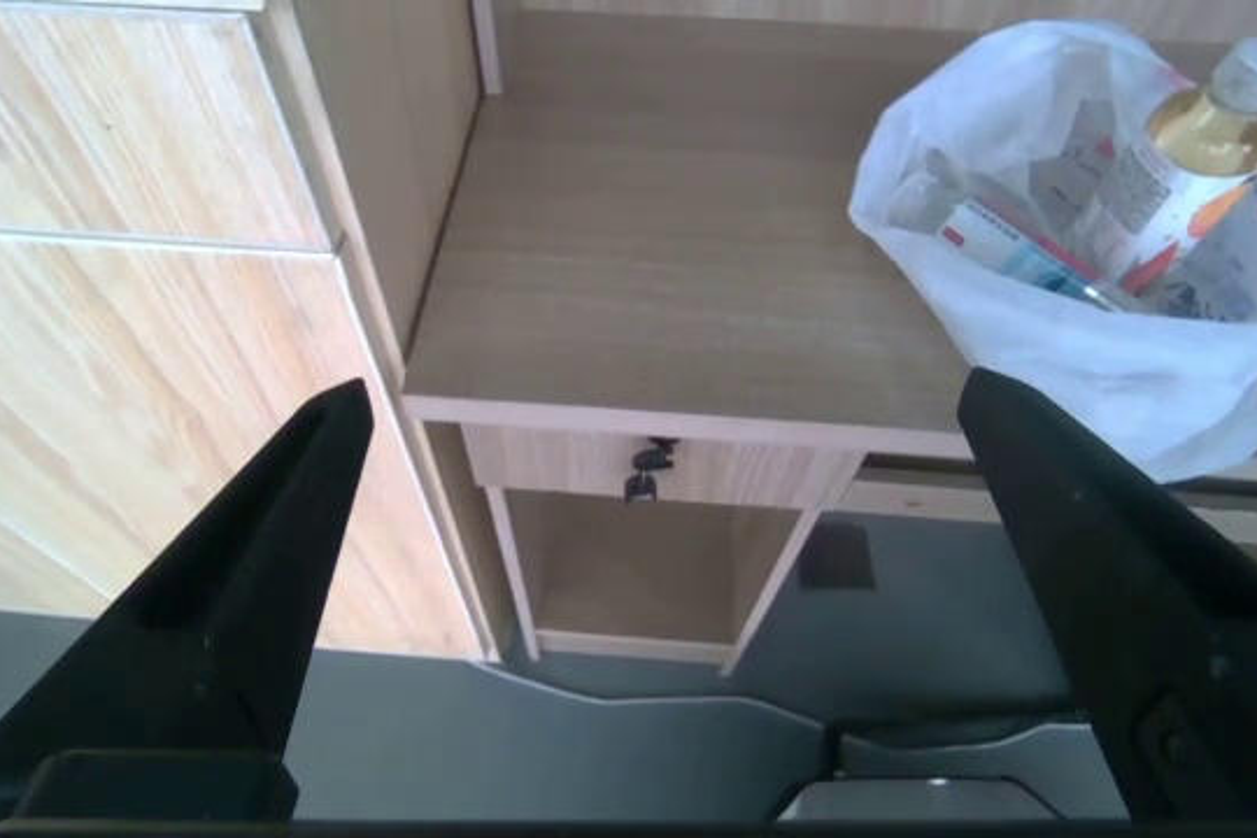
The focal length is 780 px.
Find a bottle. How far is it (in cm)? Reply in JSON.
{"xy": [1188, 164], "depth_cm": 45.4}
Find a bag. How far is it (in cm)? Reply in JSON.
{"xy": [1053, 84], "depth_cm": 58.1}
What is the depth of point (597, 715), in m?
1.089
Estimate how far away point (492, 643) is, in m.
1.019
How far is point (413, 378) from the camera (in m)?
0.511
